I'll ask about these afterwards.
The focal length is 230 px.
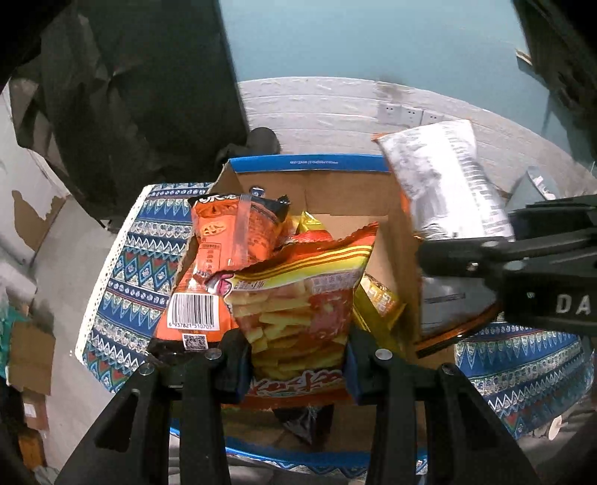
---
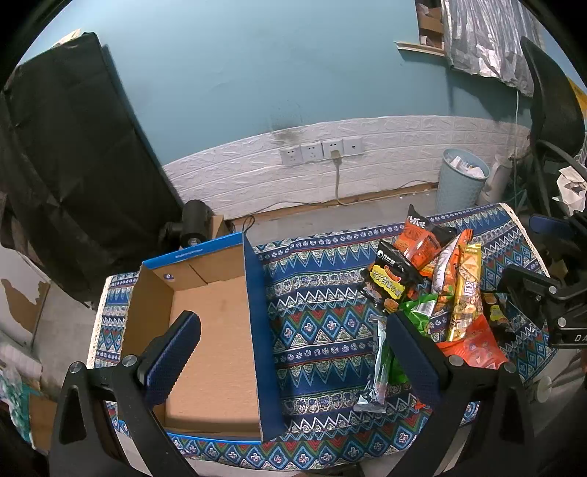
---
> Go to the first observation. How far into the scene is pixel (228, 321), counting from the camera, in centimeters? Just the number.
12.2
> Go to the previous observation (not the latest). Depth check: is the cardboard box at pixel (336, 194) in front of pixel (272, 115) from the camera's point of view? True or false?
True
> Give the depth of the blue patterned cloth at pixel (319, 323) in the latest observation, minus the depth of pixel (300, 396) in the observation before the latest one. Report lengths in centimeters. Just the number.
23.8
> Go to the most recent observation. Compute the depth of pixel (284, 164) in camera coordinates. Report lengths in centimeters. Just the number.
85.9
